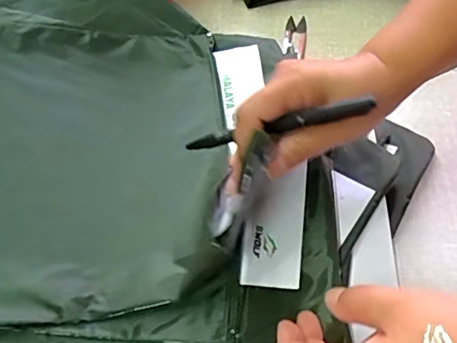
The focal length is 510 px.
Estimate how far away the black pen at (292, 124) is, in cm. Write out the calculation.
Edges: (186, 149), (375, 100)
Actual span across the line of sight ≈ 12.3 cm
Span in pixels = √((375 - 186)² + (149 - 100)²) = 195 px
Depth = focal length × actual span / span in pixels = 510 × 12.3 / 195 = 32.2 cm
